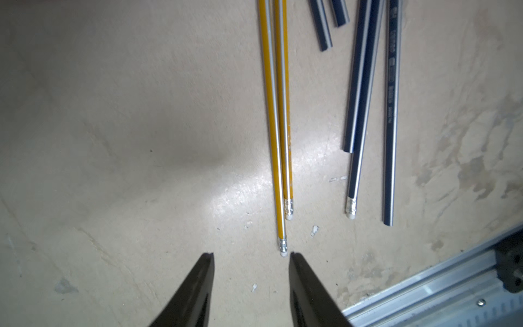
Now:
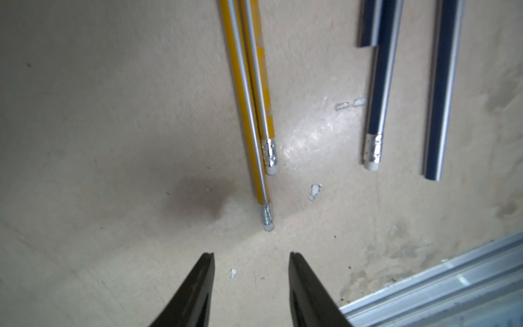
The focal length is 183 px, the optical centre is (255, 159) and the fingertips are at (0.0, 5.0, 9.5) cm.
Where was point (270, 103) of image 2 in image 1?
[292, 179]
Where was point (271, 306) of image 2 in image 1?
[278, 315]
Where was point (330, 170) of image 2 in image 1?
[325, 217]
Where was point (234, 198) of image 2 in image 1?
[262, 233]
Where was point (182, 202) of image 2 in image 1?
[227, 234]
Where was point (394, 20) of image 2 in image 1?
[362, 139]
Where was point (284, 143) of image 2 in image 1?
[298, 200]
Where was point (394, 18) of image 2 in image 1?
[362, 135]
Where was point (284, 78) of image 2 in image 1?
[301, 165]
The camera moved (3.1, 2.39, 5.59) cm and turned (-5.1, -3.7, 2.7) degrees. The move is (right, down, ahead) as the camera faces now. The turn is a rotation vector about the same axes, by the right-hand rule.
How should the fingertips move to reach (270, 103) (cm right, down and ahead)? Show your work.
In image 1: (292, 179)
Lens distortion: small, but non-square pixels can throw off triangulation
Depth by eye ≈ 8.8 cm
Right of the camera ≈ 0.7 cm
Down from the camera ≈ -2.5 cm
From the fingertips = (right, down, depth) − fingertips = (0.7, -2.5, 8.8) − (0.0, 5.0, 9.5) = (0.7, -7.5, -0.7) cm
Between the fingers? no
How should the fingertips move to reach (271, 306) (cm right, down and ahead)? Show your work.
In image 1: (278, 315)
Lens distortion: small
Without the rotation = (278, 315) rotated by (5.1, 3.7, -2.7) degrees = (295, 289)
Disparity in x = 295 − 271 = 24 px
Pixels from centre = 295 − 255 = 40 px
Depth = (focal length × move right − pixels from centre × move ahead) ÷ disparity = (183 × 3.1 − 40 × 5.59) ÷ 24 = (567.3 − 223.6) ÷ 24 = 343.7 ÷ 24 = 14.3 cm
Right of the camera ≈ 1.3 cm
Down from the camera ≈ 10.8 cm
From the fingertips = (right, down, depth) − fingertips = (1.3, 10.8, 14.3) − (0.0, 5.0, 9.5) = (1.3, 5.8, 4.8) cm
Between the fingers? no
